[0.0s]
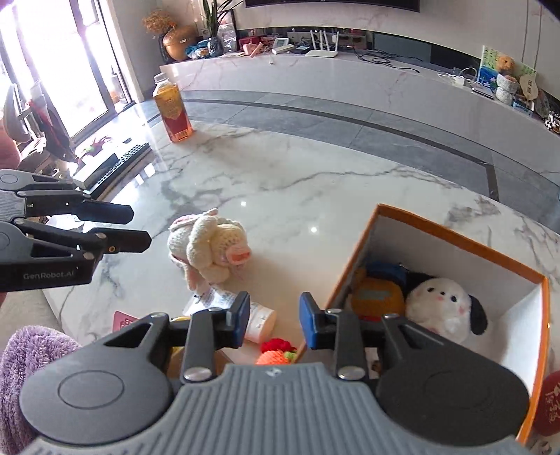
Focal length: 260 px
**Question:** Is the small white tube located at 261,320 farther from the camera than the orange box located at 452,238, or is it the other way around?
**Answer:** The small white tube.

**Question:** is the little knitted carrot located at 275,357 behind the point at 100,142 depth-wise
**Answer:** No.

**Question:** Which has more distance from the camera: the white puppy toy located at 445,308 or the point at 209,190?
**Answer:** The point at 209,190.

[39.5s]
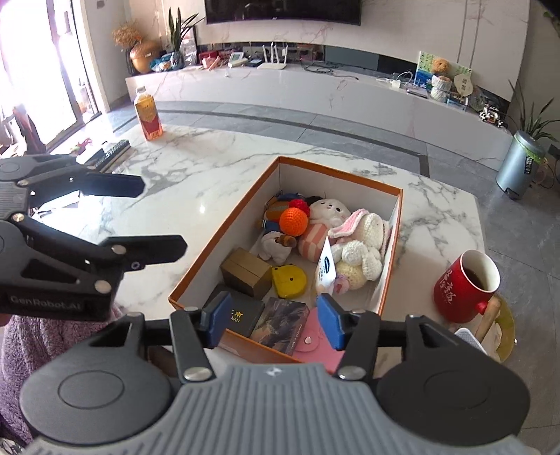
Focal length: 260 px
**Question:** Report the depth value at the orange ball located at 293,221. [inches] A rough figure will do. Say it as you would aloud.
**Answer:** Fifteen inches.

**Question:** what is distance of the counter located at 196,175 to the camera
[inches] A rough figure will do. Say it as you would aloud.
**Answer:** Twenty-three inches.

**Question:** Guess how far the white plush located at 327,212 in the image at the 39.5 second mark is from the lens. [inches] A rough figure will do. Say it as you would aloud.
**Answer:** Sixteen inches.

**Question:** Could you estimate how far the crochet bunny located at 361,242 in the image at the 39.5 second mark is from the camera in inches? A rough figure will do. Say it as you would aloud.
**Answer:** Fourteen inches.

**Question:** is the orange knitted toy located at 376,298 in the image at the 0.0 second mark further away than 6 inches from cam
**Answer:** Yes.

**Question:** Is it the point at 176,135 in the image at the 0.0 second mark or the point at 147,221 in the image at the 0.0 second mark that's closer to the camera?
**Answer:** The point at 147,221 in the image at the 0.0 second mark.

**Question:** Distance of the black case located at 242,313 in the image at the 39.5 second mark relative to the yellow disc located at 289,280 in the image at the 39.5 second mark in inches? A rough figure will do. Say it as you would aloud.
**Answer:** Three inches.

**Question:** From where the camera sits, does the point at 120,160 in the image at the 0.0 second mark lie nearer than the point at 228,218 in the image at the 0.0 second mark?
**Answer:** No.

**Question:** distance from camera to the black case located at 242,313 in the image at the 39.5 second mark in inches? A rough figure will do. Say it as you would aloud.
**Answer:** Thirteen inches.

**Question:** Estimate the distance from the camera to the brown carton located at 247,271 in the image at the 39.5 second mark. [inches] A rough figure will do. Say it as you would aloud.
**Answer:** Fourteen inches.

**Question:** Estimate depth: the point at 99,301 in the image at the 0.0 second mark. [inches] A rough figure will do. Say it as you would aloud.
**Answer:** Thirteen inches.

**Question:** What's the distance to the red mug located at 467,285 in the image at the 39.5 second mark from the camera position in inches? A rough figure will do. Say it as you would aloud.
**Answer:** Eleven inches.

